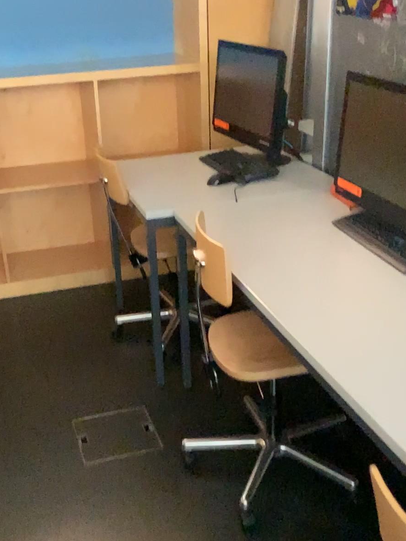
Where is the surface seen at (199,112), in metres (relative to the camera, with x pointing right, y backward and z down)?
(-0.02, -3.84, -0.82)

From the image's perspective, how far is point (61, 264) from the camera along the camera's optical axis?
399 centimetres

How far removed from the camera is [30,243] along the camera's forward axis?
13.4 feet

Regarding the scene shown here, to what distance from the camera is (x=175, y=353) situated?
2.84m

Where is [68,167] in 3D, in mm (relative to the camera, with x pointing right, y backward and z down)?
(-702, -3824, -537)

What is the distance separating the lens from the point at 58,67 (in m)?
3.83

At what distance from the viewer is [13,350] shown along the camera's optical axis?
3207 millimetres

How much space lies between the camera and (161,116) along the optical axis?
13.2ft

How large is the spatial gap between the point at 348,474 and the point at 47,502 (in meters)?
0.96

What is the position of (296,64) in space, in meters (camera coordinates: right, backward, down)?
(0.45, -3.63, -1.00)

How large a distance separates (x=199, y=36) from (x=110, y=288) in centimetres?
132

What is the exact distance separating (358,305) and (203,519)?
84 centimetres

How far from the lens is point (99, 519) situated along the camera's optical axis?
7.21 feet

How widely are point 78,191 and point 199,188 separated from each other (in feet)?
4.55

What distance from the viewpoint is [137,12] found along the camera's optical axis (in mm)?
3900

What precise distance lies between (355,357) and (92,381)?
1.58m

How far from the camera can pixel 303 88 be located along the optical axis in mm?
3641
